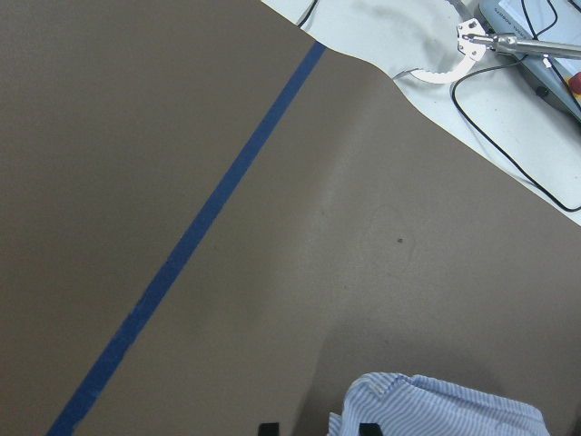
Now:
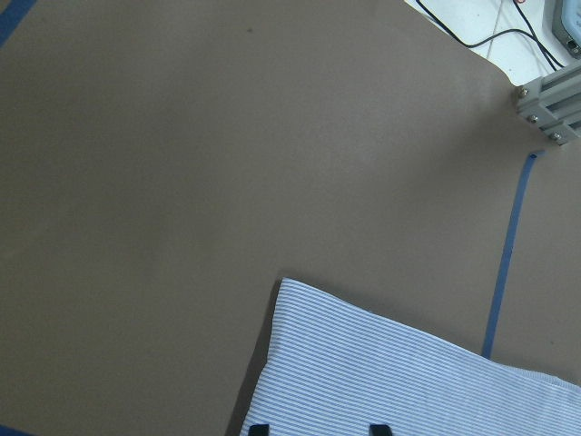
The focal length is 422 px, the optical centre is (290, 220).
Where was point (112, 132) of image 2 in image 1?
[274, 365]
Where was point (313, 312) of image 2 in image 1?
out of view
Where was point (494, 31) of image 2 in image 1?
out of view
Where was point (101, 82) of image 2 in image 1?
[264, 308]
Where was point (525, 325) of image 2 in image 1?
out of view
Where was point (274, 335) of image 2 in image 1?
out of view
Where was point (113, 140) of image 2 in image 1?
[274, 375]
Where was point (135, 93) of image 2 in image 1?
[296, 318]
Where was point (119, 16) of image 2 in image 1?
[281, 236]
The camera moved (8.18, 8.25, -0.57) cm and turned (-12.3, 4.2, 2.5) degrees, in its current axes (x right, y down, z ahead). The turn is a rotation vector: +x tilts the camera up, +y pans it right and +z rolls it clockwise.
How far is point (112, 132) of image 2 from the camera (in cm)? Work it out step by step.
Match in image 1: (274, 365)
Lens distortion: small
Corrected for the turn = (274, 365) rotated by (12.3, -4.2, -2.5) degrees = (248, 271)
Disparity in y = 271 - 132 = 139 px
Pixels from centre = 271 - 220 = 51 px
Depth = (focal length * move down - pixels from centre * move ahead) / disparity = (422 * 8.25 - 51 * (-0.57)) / 139 = (3481.5 - (-29.07)) / 139 = 3510.57 / 139 = 25.3 cm
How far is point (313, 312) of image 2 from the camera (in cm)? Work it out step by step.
Match in image 1: out of view, so can't triangulate
Estimated depth ~ 28.0 cm
